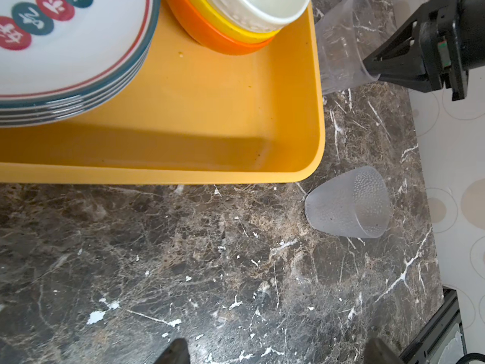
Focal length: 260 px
So, is the yellow bowl located at (235, 32) currently right of my fingers? (yes/no) Answer: no
Can you say whether the orange bowl located at (197, 26) must move left to come in line with the gripper, which is not moving? (yes/no) Answer: no
